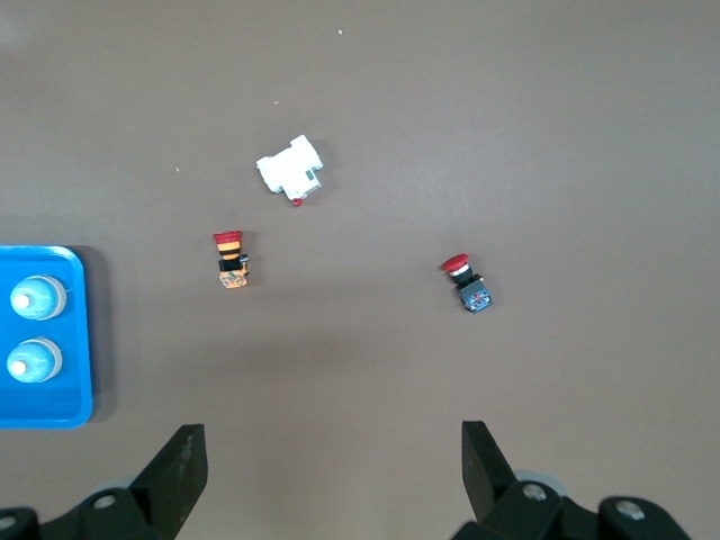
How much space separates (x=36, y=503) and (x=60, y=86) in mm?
624

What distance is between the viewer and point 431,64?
587 mm

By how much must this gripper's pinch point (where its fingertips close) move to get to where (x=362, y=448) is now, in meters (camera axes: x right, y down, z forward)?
(0.011, 0.202, 0.480)

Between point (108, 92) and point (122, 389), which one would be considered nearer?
point (108, 92)

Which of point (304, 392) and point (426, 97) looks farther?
point (304, 392)

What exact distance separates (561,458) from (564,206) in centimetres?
36.9

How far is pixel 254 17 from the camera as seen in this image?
586mm

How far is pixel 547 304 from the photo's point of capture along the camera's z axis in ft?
2.020

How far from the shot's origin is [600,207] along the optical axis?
600 millimetres

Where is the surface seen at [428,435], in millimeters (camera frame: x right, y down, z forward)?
(96, 242, 640)

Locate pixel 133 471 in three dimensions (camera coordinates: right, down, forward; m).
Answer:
(-0.349, 0.305, 0.656)

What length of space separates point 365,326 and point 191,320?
0.251 m

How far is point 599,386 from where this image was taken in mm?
626

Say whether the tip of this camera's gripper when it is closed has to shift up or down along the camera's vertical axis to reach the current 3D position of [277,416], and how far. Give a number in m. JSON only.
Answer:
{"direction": "down", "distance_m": 0.155}

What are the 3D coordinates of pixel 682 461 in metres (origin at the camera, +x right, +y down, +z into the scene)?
(0.470, 0.280, 0.635)

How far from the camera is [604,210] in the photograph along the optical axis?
601 mm

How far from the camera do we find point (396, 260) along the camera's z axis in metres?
0.615

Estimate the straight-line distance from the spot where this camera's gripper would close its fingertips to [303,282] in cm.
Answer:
46.5

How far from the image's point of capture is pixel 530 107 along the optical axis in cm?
58.9

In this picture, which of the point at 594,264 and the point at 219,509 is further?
the point at 219,509

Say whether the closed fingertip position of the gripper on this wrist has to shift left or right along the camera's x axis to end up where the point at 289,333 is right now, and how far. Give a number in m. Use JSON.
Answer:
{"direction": "left", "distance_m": 0.094}

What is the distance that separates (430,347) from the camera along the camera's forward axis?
62.6 cm

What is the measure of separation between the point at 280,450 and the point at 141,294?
0.308 meters

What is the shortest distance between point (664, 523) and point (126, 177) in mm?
680

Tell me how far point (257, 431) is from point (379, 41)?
58.1 centimetres
